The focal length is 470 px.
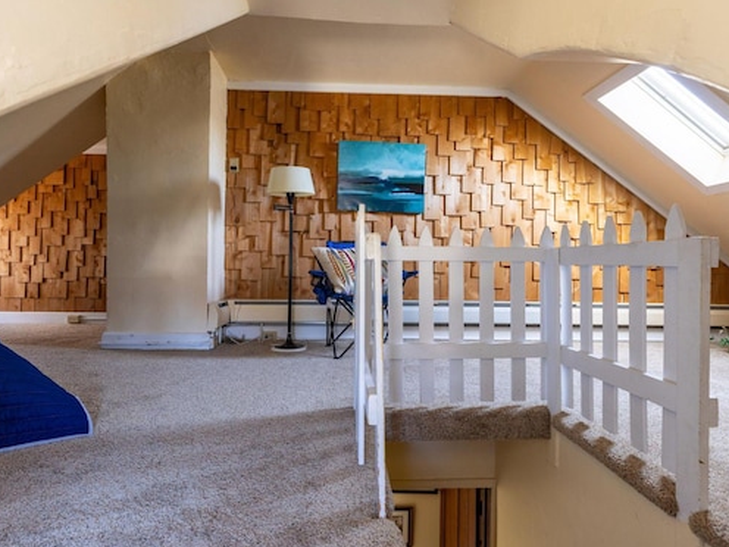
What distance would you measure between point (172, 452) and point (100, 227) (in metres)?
4.73

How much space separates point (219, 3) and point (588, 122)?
3.26 meters

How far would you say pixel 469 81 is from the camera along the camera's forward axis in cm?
430

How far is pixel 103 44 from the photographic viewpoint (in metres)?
1.13

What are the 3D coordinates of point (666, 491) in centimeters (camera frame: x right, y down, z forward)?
(80, 58, 126)

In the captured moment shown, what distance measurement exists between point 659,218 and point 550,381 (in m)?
3.35

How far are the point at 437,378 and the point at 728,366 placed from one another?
206cm

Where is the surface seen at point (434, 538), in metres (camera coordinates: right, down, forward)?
(0.63, 2.41, 4.24)

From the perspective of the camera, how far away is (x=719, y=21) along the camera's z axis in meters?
0.92

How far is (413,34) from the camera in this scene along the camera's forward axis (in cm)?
347

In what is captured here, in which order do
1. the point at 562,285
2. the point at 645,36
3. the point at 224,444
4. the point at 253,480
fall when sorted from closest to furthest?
1. the point at 645,36
2. the point at 253,480
3. the point at 224,444
4. the point at 562,285

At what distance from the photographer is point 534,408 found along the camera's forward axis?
6.51 feet

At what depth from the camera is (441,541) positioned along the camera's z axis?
421 centimetres

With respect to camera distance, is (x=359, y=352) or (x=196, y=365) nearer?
(x=359, y=352)

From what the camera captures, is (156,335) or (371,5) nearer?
(371,5)

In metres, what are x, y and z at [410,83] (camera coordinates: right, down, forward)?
(0.43, -1.76, 4.34)

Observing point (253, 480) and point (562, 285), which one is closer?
point (253, 480)

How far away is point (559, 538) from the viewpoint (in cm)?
186

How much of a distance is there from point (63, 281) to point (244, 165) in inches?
113

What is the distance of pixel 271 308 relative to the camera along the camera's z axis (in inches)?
168

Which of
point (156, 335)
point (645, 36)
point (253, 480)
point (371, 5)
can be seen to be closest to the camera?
point (645, 36)

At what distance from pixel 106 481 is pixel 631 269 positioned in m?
1.76

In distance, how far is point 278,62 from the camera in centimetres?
393
